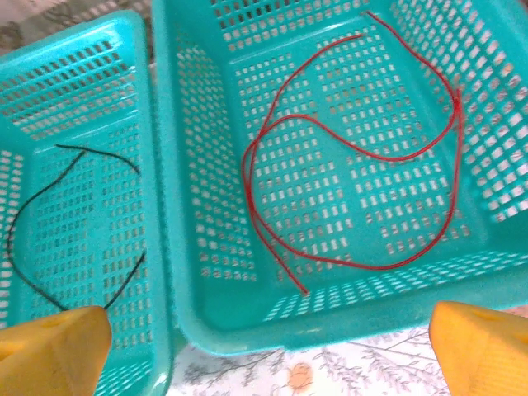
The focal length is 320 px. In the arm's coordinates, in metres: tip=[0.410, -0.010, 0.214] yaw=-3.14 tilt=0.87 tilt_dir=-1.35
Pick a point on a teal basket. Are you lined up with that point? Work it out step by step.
Teal basket: pixel (336, 202)
Where the gripper would land if lowered straight down: (311, 326)
Offset right in the picture ~ 0.018 m
Offset up in the picture ~ 0.110 m
Picture right, in the arm's axes = (cos(yaw), sin(yaw)) = (cos(-3.14), sin(-3.14)) = (-1.000, -0.002)
Picture up, in the arm's axes = (-sin(yaw), cos(yaw)) = (0.002, -1.000)
Move = offset right * picture right + offset up * picture up = 0.018 * (-1.000, -0.002) + 0.110 * (0.002, -1.000) = (-0.018, -0.110) m
Target = tip + move = (0.410, -0.010) + (-0.018, -0.110) = (0.392, -0.120) m
Length of the move = sqrt((-0.018)**2 + (-0.110)**2) = 0.111 m
Lined up (within 0.02 m)? 0.111 >= 0.02, so no
